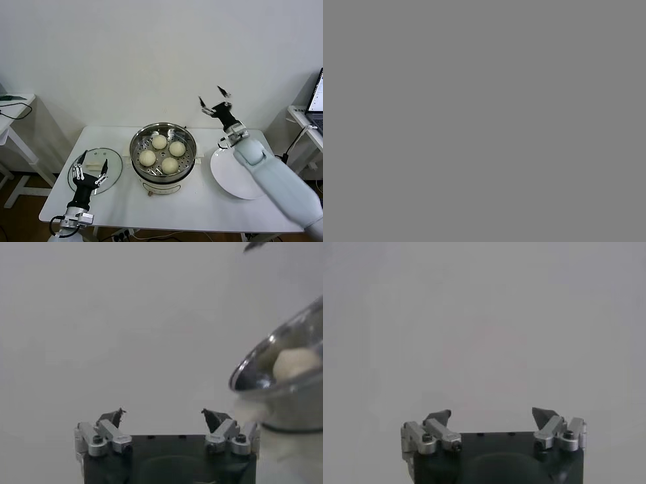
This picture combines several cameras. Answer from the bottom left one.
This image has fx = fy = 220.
In this image, the depth of point [164, 304] is roughly 64.2 centimetres.
The direct distance between point [200, 361] and point [317, 341] works out to 29.4 centimetres.
The steamer located at [308, 403] has a depth from the camera of 25.5 centimetres.
From where the picture was taken, the baozi located at [295, 363] is about 37.7 centimetres away.
